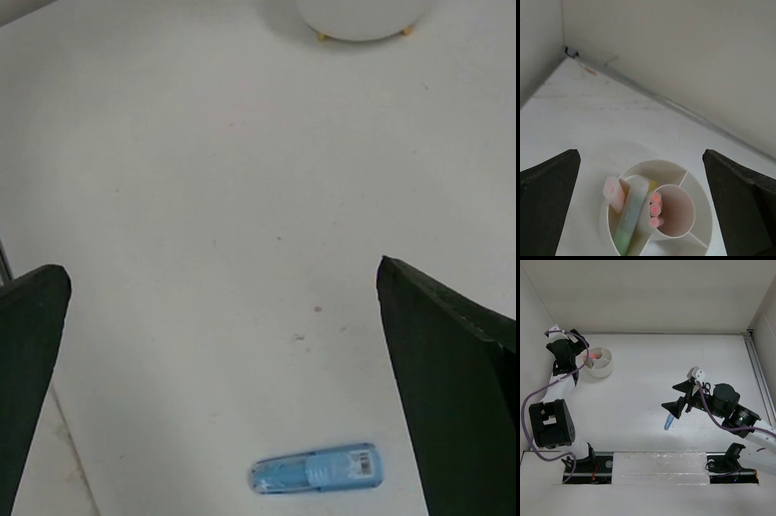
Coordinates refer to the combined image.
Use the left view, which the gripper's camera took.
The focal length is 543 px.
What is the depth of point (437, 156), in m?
0.480
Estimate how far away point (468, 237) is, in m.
0.434
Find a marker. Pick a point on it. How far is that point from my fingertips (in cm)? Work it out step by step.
Where the fingertips would meet: pixel (221, 273), depth ≈ 14.9 cm
Marker: pixel (315, 471), depth ≈ 34.9 cm
Forward = object depth - fingertip depth = 34.9 - 14.9 = 20.0 cm
Right of the fingertips ≈ 5.4 cm
Down from the fingertips ≈ 15.5 cm
Total distance = √(forward² + right² + down²) = √(20.0² + 5.4² + 15.5²) = 25.9 cm
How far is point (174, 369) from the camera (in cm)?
41.1
